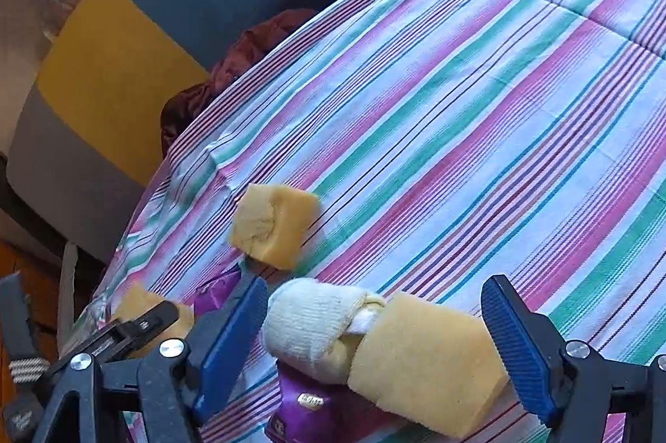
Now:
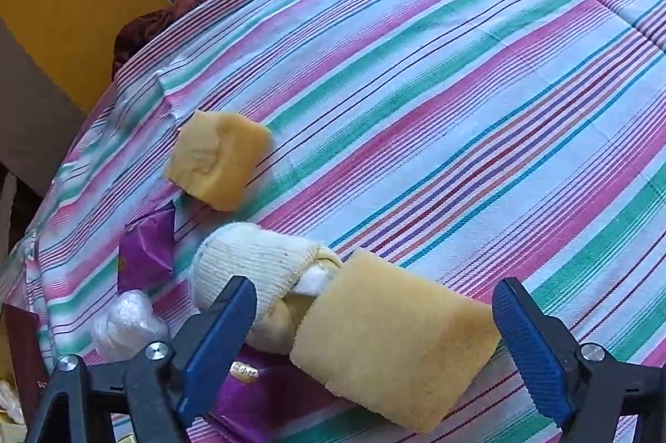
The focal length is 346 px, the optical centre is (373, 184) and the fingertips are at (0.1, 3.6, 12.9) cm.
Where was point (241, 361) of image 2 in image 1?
[308, 392]
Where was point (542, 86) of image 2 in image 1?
[549, 121]
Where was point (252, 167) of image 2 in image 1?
[305, 229]
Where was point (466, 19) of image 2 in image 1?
[475, 68]
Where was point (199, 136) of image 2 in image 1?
[255, 206]
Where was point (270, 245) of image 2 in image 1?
[327, 295]
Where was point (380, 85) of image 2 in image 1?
[407, 143]
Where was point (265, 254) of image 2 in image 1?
[322, 303]
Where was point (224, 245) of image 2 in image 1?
[288, 298]
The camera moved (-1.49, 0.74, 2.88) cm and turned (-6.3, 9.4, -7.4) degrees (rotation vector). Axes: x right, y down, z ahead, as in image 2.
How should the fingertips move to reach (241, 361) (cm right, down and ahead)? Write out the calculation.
Match in image 1: (308, 392)
Lens distortion: too large to triangulate
Depth ≈ 13.7 cm
Right of the camera ≈ -6.2 cm
Down from the camera ≈ 8.2 cm
Offset = (right, down, depth) - fingertips = (-6.2, 8.2, 13.7) - (0.1, 3.6, 12.9) = (-6.3, 4.6, 0.8) cm
Would closing now pinch that exact spot? no
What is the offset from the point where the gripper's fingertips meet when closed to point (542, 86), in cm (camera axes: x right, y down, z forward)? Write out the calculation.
Match in image 1: (549, 121)
Lens distortion: noticeable, but triangulation still works here
Without the rotation = (549, 121) rotated by (6.3, -9.4, 7.4) degrees = (494, 105)
Parallax in x = 494 - 542 = -48 px
Pixels from centre = 494 - 373 = 121 px
Depth = (focal length × move right - pixels from centre × move ahead) / parallax = (346 × (-1.49) - 121 × 2.88) / (-48) = (-515.54 - 348.48) / (-48) = -864.02 / (-48) = 18.0 cm
Right of the camera ≈ 9.9 cm
Down from the camera ≈ -5.8 cm
Offset = (right, down, depth) - fingertips = (9.9, -5.8, 18.0) - (0.1, 3.6, 12.9) = (9.8, -9.4, 5.1) cm
Would closing now pinch that exact spot? no
